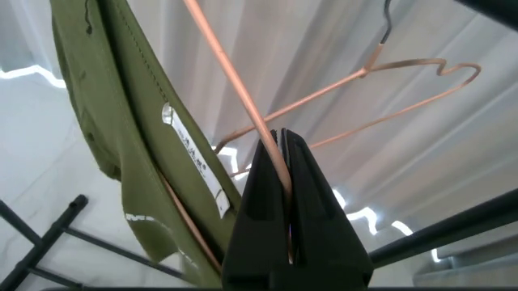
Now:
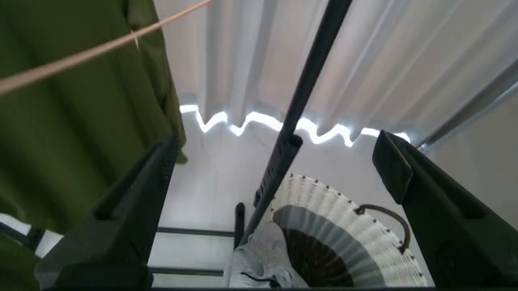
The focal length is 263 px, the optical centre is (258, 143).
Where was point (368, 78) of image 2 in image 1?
[415, 180]
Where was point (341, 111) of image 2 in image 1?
[375, 197]
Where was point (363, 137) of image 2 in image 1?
[391, 229]
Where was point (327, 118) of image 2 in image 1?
[359, 200]
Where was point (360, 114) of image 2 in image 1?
[395, 207]
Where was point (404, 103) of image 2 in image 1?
[444, 212]
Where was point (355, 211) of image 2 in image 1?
out of view
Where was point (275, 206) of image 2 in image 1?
out of view
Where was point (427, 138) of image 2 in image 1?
[457, 252]
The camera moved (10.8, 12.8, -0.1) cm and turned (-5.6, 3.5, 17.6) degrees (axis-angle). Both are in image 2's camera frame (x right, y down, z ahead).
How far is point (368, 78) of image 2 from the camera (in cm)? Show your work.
Same point in image 1: (415, 180)
Lens distortion: small
Without the rotation = (415, 180) rotated by (5.6, -3.5, -17.6) degrees = (394, 109)
Disparity in y = 109 - 78 = 31 px
Pixels from centre = 109 - 143 = -34 px
Depth = (focal length × move down - pixels from centre × move ahead) / disparity = (263 × 12.8 - (-34) × (-0.1)) / 31 = (3366.4 - 3.4) / 31 = 3363 / 31 = 108.5 cm
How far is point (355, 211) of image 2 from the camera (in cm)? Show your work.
Same point in image 1: out of view, so can't triangulate
Estimated depth ≈ 68.9 cm
